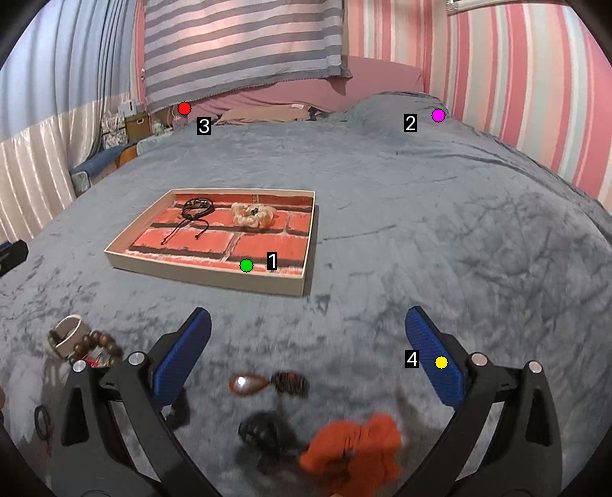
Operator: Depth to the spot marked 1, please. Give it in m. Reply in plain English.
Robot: Roughly 0.324 m.
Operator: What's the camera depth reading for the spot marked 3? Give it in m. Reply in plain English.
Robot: 1.600 m, roughly.
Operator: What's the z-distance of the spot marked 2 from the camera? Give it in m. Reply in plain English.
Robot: That's 1.150 m.
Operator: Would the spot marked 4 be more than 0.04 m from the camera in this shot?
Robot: Yes.
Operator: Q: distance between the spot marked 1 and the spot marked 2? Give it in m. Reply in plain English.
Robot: roughly 1.481 m
